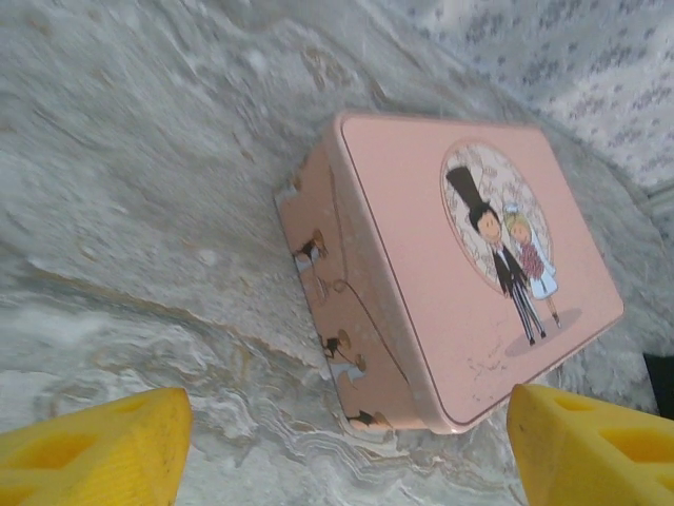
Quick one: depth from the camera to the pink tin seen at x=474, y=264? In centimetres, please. It's about 24.7 cm away.
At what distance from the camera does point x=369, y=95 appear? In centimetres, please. Somewhere near 38.6 cm.
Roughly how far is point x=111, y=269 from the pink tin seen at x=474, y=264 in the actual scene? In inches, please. It comes to 8.0 in.
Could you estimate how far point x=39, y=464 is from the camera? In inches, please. 2.7 in from the camera.
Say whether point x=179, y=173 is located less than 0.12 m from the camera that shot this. no
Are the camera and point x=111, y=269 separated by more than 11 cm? yes
